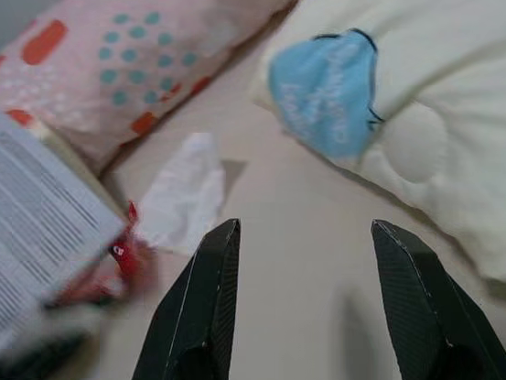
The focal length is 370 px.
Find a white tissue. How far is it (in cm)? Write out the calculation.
Pixel: (180, 205)
Edge pixels: (156, 246), (216, 150)
Span in pixels = √((216 − 156)² + (246 − 150)²) = 113 px
Actual span ≈ 9.7 cm
Depth = focal length × actual span ÷ span in pixels = 370 × 9.7 ÷ 113 = 31.8 cm
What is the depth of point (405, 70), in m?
0.163
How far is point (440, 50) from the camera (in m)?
0.154
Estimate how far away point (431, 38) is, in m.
0.159
